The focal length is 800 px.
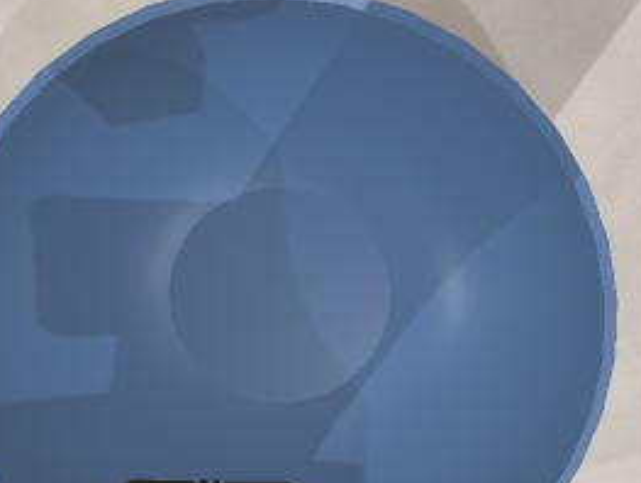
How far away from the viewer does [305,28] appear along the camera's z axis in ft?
0.653

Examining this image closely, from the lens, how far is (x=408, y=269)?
0.810 ft

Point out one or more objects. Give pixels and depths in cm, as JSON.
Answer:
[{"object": "bowl", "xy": [281, 291], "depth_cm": 24.9}]

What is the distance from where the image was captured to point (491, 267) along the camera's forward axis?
232 mm

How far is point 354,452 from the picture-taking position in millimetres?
250

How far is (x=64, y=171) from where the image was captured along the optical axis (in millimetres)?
216

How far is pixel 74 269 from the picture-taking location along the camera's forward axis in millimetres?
232

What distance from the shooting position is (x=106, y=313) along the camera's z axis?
0.793ft
